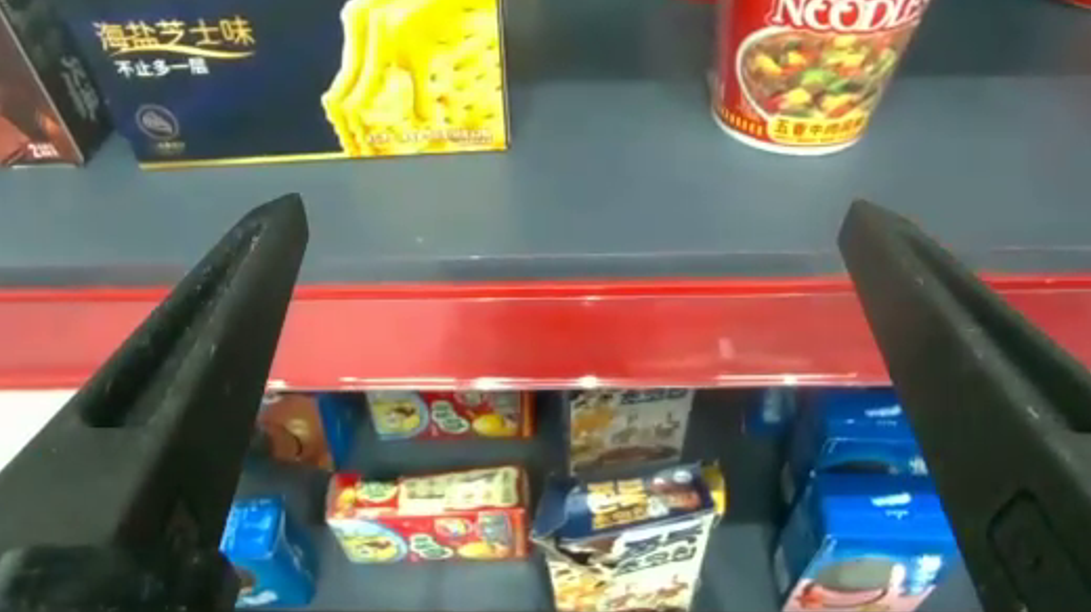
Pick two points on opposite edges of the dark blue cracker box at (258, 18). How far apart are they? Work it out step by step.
True size ≈ 15.9 cm
Edge pixels: (69, 28), (499, 6)
Size in the image = √((499 - 69)² + (28 - 6)²) = 431 px
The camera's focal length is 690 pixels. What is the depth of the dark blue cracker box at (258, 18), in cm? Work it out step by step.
Distance from the camera = focal length · true size / size in the image = 690 · 15.9 / 431 = 25.5 cm
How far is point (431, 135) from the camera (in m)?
0.285
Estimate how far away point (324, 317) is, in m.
0.244
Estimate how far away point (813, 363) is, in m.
0.243
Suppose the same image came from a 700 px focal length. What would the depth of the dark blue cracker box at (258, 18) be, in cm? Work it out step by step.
Distance from the camera = focal length · true size / size in the image = 700 · 15.9 / 431 = 25.8 cm
